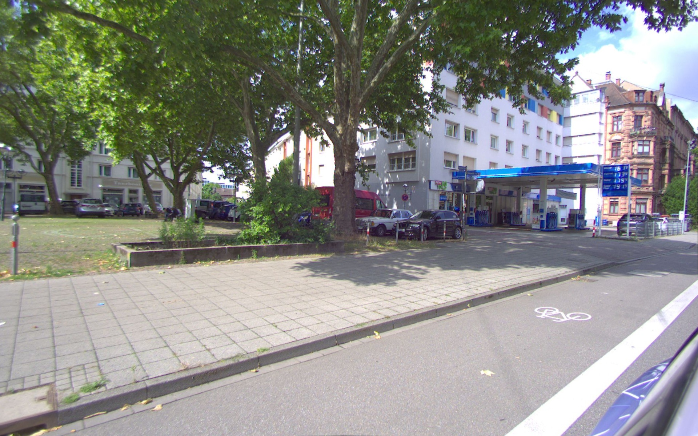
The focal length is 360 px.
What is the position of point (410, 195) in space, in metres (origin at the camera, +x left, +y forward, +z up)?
(-6.04, 32.72, 1.61)

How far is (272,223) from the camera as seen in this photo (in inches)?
403

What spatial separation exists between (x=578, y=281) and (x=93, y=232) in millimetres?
16049

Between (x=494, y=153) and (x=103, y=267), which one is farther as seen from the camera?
(x=494, y=153)

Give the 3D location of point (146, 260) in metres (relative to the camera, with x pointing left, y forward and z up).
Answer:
(4.09, 7.46, -0.92)

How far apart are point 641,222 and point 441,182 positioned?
14.3 metres

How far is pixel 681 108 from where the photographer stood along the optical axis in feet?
196

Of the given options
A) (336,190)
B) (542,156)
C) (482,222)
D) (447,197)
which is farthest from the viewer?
(542,156)

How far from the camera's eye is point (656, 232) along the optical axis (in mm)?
23900

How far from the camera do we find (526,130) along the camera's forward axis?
4370cm

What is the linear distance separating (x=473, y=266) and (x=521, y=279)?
161 cm

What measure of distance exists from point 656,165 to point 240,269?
56506 mm

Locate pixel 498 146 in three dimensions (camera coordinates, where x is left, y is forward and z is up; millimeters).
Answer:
(-16701, 39091, 7070)

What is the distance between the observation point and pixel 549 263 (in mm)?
10643

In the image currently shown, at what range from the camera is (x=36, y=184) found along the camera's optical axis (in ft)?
152

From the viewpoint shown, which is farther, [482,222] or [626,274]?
[482,222]

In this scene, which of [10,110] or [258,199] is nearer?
[258,199]

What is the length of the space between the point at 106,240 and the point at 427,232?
12.3m

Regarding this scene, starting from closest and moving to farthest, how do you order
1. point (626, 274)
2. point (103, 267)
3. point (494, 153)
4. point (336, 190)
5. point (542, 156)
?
point (103, 267), point (626, 274), point (336, 190), point (494, 153), point (542, 156)

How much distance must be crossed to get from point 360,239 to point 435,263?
469cm

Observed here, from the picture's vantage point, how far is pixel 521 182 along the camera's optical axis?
126 feet

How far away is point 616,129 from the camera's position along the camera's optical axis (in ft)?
157

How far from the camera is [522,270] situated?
9.22 meters
